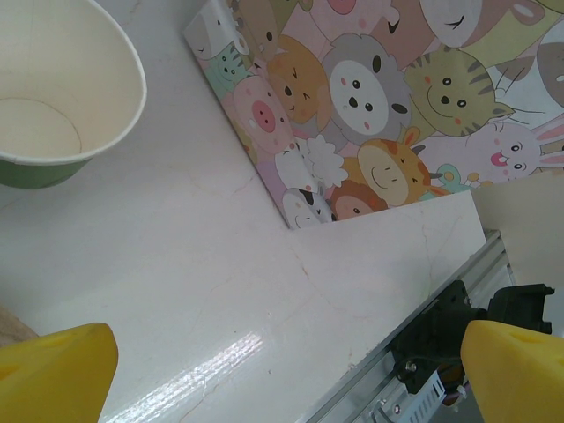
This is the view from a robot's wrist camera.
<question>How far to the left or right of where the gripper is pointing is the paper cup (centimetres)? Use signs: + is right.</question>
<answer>-13.2</answer>
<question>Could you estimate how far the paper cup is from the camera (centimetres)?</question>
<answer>21.2</answer>
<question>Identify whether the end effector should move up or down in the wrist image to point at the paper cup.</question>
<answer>up</answer>
